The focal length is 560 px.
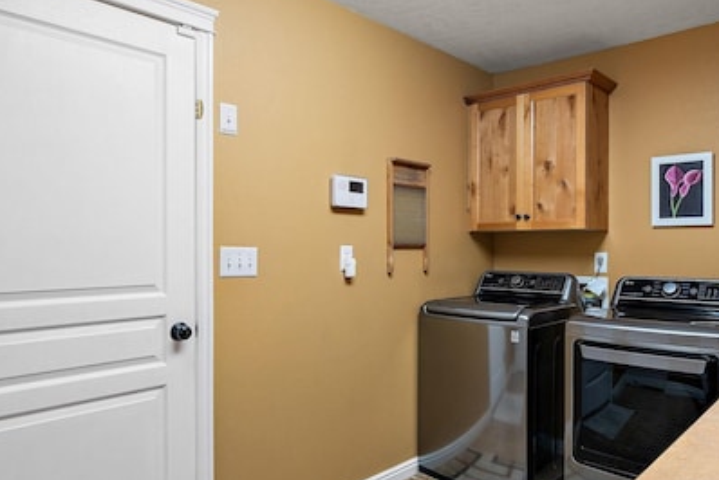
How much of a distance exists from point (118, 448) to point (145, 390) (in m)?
0.20

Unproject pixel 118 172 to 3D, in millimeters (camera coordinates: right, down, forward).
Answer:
(-801, -227, 2005)

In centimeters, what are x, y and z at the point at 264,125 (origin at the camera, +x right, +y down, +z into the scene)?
(-38, -48, 240)

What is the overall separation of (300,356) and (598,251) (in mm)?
1780

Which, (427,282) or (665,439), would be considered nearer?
(665,439)

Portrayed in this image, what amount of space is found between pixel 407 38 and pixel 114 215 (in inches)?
71.3

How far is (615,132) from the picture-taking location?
303 centimetres

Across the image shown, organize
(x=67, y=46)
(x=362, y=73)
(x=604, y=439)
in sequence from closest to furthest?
(x=67, y=46), (x=604, y=439), (x=362, y=73)

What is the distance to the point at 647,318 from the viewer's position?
8.03ft

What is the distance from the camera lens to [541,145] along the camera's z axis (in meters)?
3.01

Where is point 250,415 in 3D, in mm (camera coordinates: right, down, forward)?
(-436, 725, 2344)

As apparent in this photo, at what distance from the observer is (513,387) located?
264 centimetres

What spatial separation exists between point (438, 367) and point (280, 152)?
4.58 feet

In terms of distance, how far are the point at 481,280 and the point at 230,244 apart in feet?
5.73

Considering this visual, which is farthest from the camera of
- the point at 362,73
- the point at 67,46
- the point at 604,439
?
the point at 362,73

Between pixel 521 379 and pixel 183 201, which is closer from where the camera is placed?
pixel 183 201

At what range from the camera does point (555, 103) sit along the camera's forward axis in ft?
9.67

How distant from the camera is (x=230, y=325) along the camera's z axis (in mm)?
2280

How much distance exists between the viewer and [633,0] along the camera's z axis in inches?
96.4

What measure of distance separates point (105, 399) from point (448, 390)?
5.35 ft

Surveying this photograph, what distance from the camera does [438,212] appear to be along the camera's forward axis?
3.20 m

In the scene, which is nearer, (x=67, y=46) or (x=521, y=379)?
(x=67, y=46)

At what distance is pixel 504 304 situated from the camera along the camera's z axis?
3001 mm
